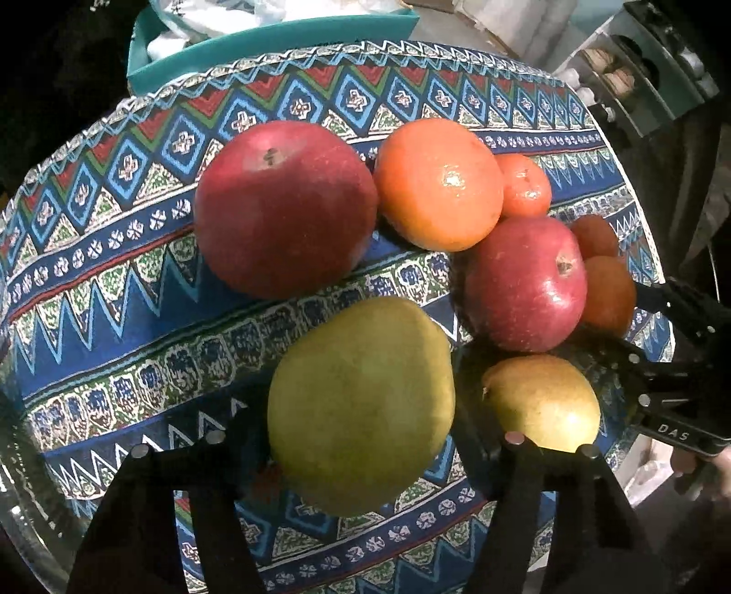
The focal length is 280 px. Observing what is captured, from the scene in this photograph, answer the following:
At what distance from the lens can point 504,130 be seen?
0.580 feet

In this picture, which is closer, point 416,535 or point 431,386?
point 431,386

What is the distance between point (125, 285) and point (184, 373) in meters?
0.055

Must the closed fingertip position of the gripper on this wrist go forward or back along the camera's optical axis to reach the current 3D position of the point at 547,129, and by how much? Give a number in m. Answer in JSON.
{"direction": "forward", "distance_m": 0.060}

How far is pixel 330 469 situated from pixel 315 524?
7.6cm

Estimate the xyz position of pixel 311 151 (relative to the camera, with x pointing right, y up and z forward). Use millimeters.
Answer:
(-16, 49, 78)

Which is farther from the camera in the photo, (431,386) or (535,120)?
(535,120)

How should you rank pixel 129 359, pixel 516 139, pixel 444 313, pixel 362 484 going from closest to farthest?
pixel 362 484
pixel 129 359
pixel 444 313
pixel 516 139

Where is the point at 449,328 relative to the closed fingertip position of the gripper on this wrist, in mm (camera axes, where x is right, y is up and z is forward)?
(47, 24, 16)

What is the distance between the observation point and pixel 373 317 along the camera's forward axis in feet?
0.282

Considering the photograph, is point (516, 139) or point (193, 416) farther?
point (516, 139)

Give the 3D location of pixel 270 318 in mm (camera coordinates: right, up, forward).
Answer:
(-43, -5, 124)

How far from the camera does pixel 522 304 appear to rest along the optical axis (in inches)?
4.24

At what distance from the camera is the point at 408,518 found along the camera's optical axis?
0.119m

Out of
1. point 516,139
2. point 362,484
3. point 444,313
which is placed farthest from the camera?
point 516,139

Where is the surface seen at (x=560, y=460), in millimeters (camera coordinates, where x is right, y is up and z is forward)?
(61, -47, 61)

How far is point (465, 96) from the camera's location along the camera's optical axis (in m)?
0.165

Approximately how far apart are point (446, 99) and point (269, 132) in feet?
0.521

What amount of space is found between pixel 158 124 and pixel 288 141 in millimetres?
111

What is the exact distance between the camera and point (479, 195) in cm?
10.6

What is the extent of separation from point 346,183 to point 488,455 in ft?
0.307

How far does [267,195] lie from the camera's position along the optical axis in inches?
2.91

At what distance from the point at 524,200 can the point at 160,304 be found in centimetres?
19.4

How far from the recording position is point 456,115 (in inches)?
6.45

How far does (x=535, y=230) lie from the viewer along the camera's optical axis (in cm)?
10.8

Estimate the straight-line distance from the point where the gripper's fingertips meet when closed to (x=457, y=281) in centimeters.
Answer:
7.6

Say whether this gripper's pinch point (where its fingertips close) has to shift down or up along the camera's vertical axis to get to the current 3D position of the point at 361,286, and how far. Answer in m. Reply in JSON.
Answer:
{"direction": "up", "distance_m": 0.045}
